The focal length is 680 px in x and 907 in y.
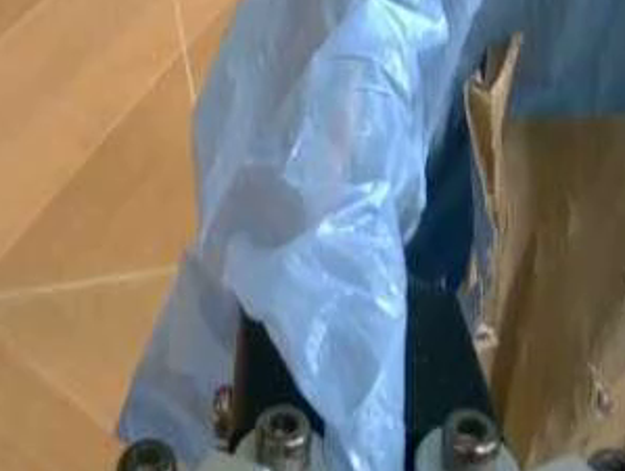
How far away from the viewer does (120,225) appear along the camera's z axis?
586 mm

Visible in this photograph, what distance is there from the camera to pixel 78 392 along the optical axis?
507mm

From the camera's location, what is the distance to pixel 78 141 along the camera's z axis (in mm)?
621

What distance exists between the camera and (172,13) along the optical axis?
0.72 metres

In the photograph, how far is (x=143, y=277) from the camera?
565mm

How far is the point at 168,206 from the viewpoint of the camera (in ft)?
1.99

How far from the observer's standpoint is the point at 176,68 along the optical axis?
68.6 centimetres
